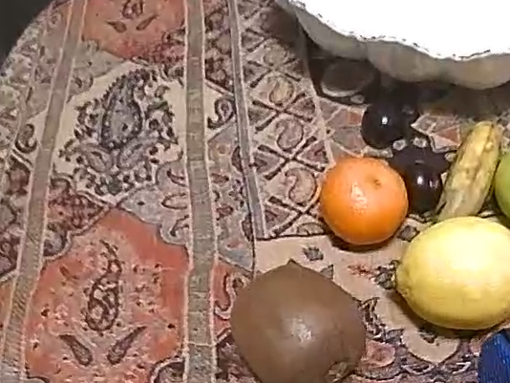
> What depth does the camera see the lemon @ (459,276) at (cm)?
24.9cm
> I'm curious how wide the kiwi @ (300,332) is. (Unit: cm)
6.0cm
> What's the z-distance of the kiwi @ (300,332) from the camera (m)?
0.241m
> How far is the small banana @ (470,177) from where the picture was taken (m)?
0.307m
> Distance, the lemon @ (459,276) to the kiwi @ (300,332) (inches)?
3.0in
